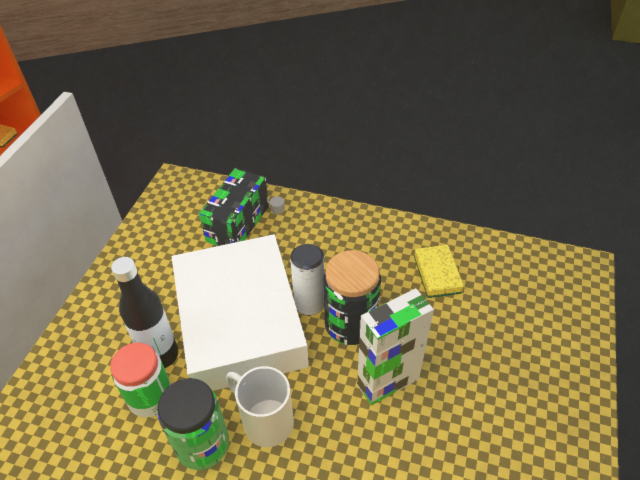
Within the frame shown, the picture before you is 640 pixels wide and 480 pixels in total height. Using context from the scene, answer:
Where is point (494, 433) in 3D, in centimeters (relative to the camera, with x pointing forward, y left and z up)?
(88.4, -25.8, -28.6)

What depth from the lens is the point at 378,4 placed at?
3.289 meters

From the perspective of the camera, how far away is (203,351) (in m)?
0.908

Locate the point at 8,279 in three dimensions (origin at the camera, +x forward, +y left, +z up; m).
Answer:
(1.174, 0.610, -0.077)

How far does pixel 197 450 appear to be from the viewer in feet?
2.632

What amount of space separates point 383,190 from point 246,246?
1.346m

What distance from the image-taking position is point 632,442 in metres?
1.648

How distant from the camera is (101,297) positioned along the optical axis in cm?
106.3

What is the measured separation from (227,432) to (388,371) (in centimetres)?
24.9

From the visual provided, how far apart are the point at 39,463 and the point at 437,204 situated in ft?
5.578

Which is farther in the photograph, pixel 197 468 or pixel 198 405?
pixel 197 468

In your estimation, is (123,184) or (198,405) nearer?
(198,405)

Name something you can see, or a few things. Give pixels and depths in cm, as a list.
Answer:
- sponge (438, 271): 105.6 cm
- mug (263, 399): 91.8 cm

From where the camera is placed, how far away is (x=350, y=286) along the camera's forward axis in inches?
34.78

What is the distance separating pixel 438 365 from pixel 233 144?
1.765m

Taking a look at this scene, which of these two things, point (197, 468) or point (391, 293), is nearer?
point (197, 468)

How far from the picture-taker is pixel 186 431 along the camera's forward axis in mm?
762

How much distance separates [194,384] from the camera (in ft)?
2.619
